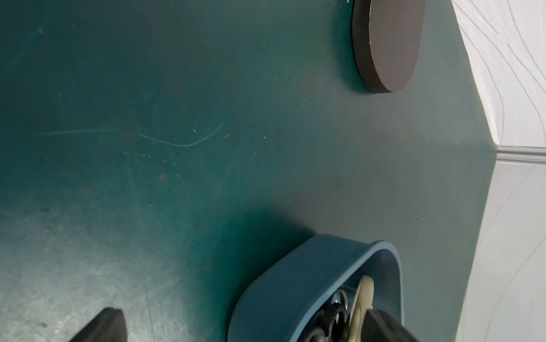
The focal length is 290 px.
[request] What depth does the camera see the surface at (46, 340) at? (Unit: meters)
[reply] 0.134
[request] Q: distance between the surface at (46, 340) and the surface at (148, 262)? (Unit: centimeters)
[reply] 5.8
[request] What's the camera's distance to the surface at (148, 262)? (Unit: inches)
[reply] 6.6
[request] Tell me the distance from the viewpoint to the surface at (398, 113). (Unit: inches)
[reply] 14.8
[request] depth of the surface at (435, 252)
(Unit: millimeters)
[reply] 528
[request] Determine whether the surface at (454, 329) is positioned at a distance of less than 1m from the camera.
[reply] yes
